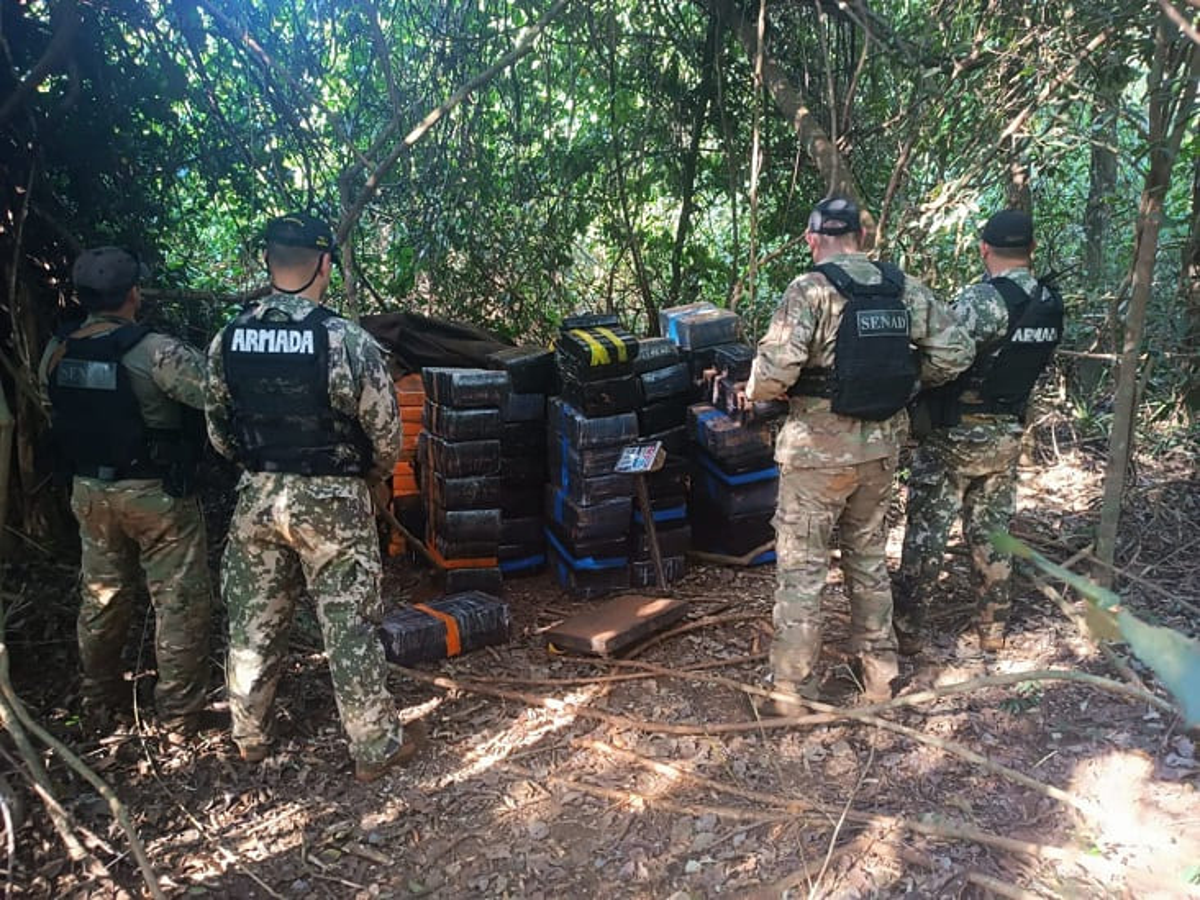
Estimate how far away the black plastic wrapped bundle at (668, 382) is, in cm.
541.4
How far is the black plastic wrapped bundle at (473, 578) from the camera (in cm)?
529.3
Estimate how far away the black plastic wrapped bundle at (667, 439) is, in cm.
545.7
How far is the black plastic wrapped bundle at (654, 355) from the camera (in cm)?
544.1
